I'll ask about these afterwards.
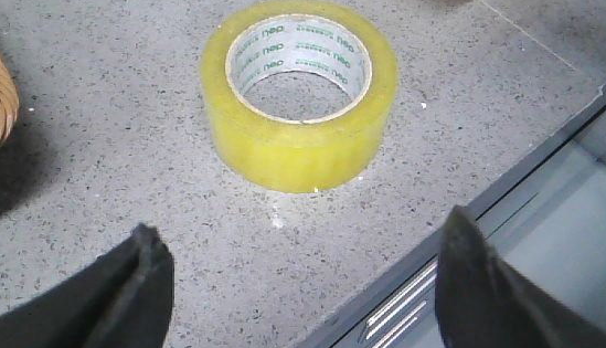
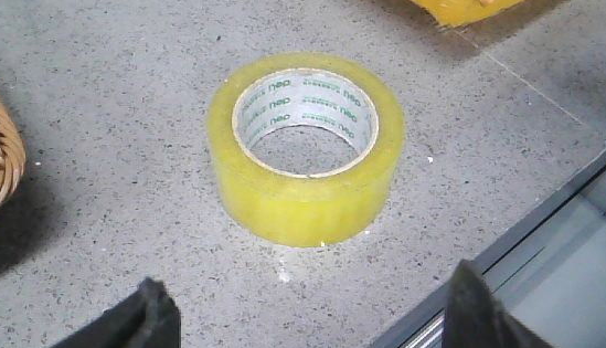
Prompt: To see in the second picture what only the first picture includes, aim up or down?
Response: down

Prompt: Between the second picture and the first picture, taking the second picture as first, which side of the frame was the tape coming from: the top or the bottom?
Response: the bottom

